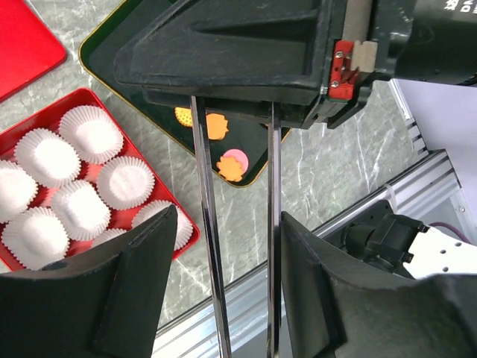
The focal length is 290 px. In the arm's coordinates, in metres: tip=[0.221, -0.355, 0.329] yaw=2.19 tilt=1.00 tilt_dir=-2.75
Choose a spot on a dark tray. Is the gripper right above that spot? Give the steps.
Dark tray: pixel (133, 15)
Spot straight below the gripper: (167, 207)
Gap right in the picture ≈ -0.062 m
Gap up in the picture ≈ 0.289 m
Picture right, in the arm's axes = (cos(yaw), sin(yaw)) = (cos(2.19), sin(2.19)) = (-0.580, 0.814)
Picture up, in the arm's axes = (-sin(yaw), cos(yaw)) = (-0.814, -0.580)
Move = gap right × picture right + gap up × picture up = -0.062 × (-0.580, 0.814) + 0.289 × (-0.814, -0.580) = (-0.199, -0.218) m
New position = tip + move = (0.221, -0.355) + (-0.199, -0.218) = (0.022, -0.573) m
Distance to move = √((-0.199)² + (-0.218)²) = 0.295 m
Lined up (within 0.02 m)? 0.295 ≥ 0.02, so no
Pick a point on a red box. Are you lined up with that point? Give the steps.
Red box: pixel (47, 118)
Spot straight below the gripper: (167, 207)
Gap right in the picture ≈ -0.159 m
Gap up in the picture ≈ 0.112 m
Picture right, in the arm's axes = (cos(yaw), sin(yaw)) = (cos(2.19), sin(2.19)) = (-0.580, 0.814)
Picture up, in the arm's axes = (-sin(yaw), cos(yaw)) = (-0.814, -0.580)
Move = gap right × picture right + gap up × picture up = -0.159 × (-0.580, 0.814) + 0.112 × (-0.814, -0.580) = (0.001, -0.194) m
New position = tip + move = (0.221, -0.355) + (0.001, -0.194) = (0.222, -0.549) m
Distance to move = √(0.001² + (-0.194)²) = 0.194 m
Lined up (within 0.02 m)? 0.194 ≥ 0.02, so no
